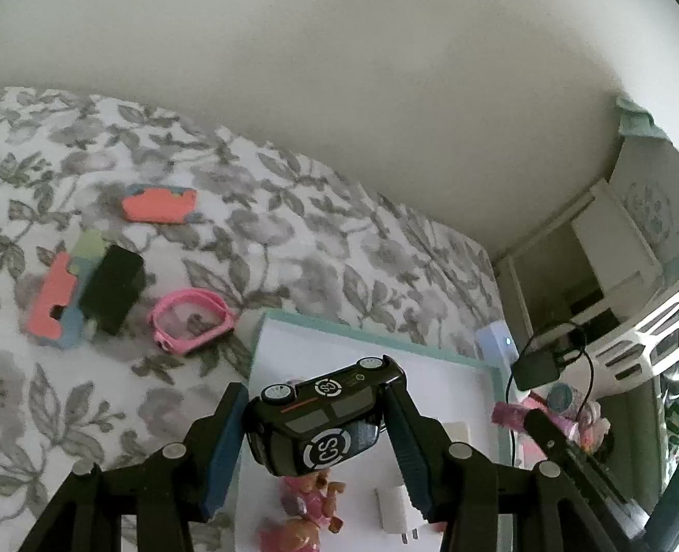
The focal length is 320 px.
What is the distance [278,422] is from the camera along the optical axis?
0.314 feet

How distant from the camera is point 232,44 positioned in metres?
0.319

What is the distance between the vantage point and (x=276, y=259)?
0.299m

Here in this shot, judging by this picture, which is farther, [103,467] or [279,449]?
[103,467]

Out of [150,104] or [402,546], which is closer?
[402,546]

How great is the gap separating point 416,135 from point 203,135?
0.298m

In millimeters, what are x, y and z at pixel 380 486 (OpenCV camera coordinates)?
(38, 176, 225)

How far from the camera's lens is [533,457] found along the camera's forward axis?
1.197 ft

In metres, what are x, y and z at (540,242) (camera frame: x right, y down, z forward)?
(0.410, -0.078, 0.555)

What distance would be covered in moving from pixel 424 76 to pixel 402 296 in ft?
0.984

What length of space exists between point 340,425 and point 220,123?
447 millimetres

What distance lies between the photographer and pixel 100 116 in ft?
0.937

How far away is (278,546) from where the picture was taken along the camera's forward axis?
0.456ft

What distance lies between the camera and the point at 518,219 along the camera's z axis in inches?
21.44

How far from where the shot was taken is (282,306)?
27.8 cm

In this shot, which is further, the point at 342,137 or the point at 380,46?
the point at 342,137

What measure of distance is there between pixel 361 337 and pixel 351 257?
112 millimetres

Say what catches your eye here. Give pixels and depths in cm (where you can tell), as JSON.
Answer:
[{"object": "white plug adapter", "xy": [398, 513], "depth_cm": 19.4}, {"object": "tray", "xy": [367, 348], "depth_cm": 28.5}, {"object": "floral bedcover", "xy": [4, 420]}]
